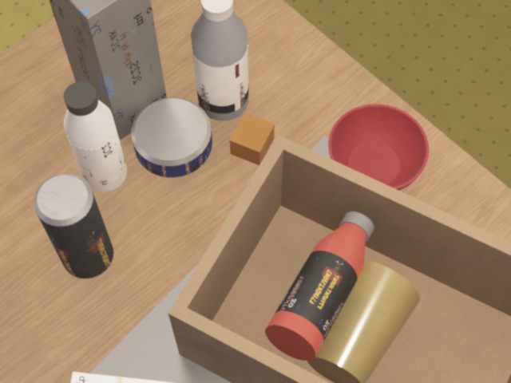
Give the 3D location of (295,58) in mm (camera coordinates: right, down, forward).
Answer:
(47, -154, 1010)

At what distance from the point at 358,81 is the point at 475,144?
42.17 inches

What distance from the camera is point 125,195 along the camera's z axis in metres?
0.929

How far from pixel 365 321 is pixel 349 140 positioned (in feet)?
0.768

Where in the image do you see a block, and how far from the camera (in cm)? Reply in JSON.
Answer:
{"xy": [251, 139], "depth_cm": 92.6}

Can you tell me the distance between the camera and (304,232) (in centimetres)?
90.3

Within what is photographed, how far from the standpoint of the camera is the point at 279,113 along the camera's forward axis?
3.201 feet

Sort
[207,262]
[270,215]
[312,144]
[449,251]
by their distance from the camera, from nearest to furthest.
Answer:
1. [207,262]
2. [449,251]
3. [270,215]
4. [312,144]

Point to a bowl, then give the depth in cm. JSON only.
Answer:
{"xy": [380, 144], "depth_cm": 94.9}

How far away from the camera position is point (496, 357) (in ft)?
2.761

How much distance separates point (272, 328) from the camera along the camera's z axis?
2.428ft

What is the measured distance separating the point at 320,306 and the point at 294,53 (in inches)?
14.76

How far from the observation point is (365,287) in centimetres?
79.4

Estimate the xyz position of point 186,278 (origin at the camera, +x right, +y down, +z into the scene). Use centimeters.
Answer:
(-7.0, 8.8, 88.3)

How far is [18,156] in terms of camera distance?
95.1 cm

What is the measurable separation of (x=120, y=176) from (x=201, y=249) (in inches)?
4.62

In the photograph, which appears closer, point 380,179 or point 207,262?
point 207,262

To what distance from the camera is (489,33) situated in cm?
213.9
